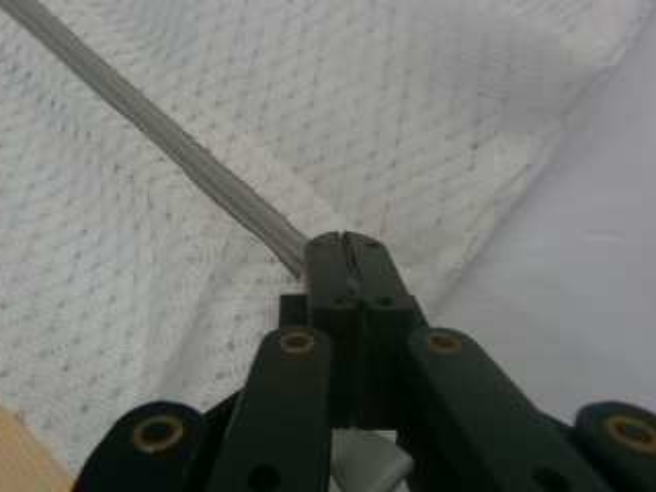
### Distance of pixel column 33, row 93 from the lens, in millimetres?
157 millimetres

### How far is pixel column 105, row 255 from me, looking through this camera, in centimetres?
11.5 centimetres

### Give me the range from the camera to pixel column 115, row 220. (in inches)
4.8 inches

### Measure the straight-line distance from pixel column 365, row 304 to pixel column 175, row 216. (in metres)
0.064 metres

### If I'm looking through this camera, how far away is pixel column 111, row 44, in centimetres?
16.4 centimetres

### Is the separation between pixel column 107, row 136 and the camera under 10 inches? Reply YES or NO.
YES

